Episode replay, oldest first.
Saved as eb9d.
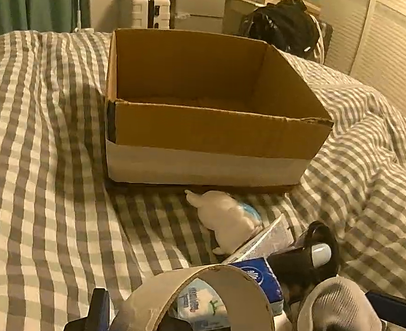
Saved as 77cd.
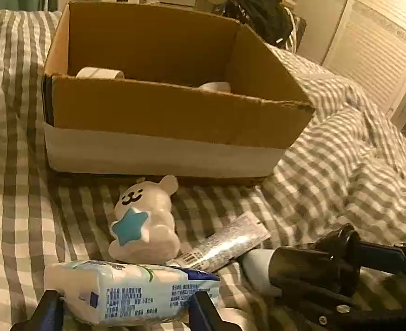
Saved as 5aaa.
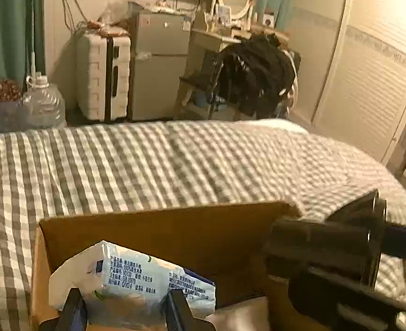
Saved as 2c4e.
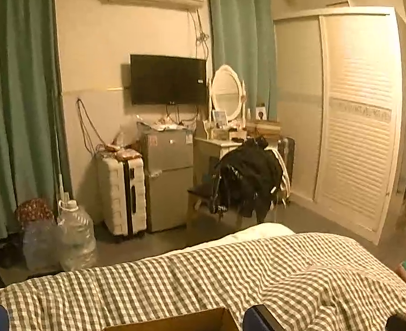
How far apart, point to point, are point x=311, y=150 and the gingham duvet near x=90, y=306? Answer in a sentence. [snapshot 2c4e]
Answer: My estimate is 279.4 cm.
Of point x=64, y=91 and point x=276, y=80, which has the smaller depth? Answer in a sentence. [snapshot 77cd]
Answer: Point x=64, y=91 is nearer the lens.
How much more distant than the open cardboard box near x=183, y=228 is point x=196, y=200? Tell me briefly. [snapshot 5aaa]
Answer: Just about 14.7 cm.
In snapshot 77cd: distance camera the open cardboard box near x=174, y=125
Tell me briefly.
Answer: Depth: 20.4 cm.
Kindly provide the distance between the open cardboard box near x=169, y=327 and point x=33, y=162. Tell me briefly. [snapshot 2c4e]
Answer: About 214.8 cm.
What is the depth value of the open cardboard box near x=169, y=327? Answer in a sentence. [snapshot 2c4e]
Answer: That's 42.0 cm.
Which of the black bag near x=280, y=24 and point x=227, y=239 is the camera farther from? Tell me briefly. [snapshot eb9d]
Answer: Farther: the black bag near x=280, y=24
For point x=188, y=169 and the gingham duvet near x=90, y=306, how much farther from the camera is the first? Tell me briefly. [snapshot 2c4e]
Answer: Just about 181.6 cm.
